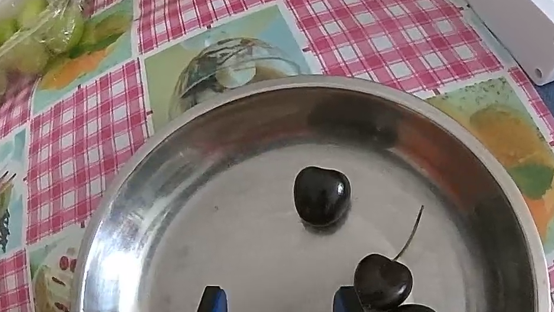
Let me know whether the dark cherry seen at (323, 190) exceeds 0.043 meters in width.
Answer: nope
